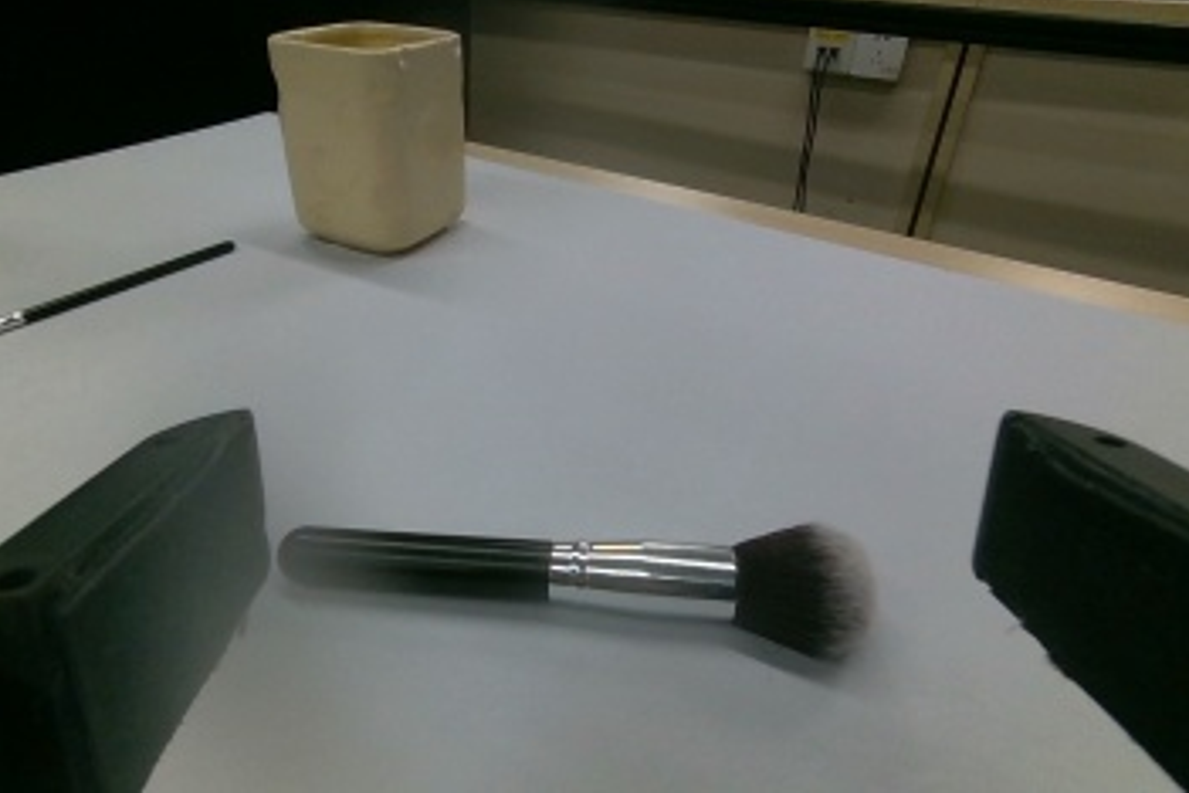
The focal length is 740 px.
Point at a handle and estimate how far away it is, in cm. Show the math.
Position in the image: (330, 557)
Endpoints: (412, 589), (416, 532)
Size in pixels = sqrt((416 - 412)^2 + (589 - 532)^2) = 57 px
Real size ≈ 1.6 cm
Depth = focal length * real size / size in pixels = 740 * 1.6 / 57 = 20.8 cm
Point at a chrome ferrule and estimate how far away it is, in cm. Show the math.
Position in the image: (648, 567)
Endpoints: (550, 560), (732, 574)
Size in pixels = sqrt((732 - 550)^2 + (574 - 560)^2) = 183 px
Real size ≈ 5.0 cm
Depth = focal length * real size / size in pixels = 740 * 5.0 / 183 = 20.2 cm
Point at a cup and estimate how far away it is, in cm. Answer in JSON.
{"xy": [364, 72], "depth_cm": 35.6}
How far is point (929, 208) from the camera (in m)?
1.392
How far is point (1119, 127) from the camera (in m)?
1.187
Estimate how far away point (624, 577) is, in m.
0.201
